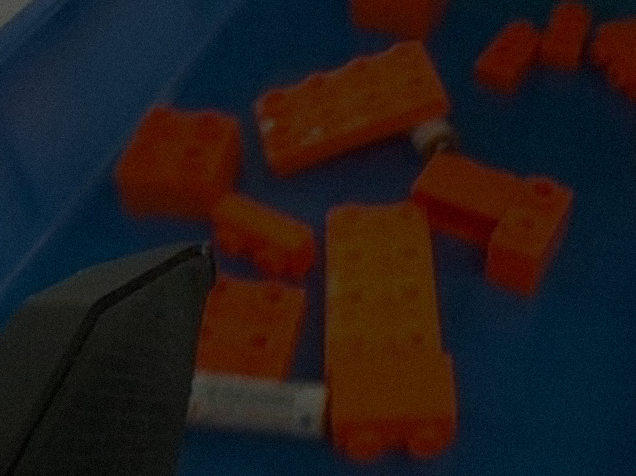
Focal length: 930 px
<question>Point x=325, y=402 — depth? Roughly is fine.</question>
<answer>Roughly 236 mm</answer>
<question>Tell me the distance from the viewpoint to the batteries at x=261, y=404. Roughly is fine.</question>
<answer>Roughly 235 mm</answer>
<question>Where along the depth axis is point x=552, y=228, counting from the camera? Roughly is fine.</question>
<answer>Roughly 259 mm</answer>
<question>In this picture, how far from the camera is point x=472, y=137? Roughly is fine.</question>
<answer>Roughly 313 mm</answer>
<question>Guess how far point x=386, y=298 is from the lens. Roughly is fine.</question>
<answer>Roughly 252 mm</answer>
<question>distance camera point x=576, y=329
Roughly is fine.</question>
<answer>Roughly 253 mm</answer>
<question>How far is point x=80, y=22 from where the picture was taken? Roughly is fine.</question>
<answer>Roughly 289 mm</answer>
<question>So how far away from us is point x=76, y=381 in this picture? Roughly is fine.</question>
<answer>Roughly 71 mm</answer>
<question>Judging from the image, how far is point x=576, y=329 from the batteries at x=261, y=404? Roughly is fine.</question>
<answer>Roughly 89 mm</answer>
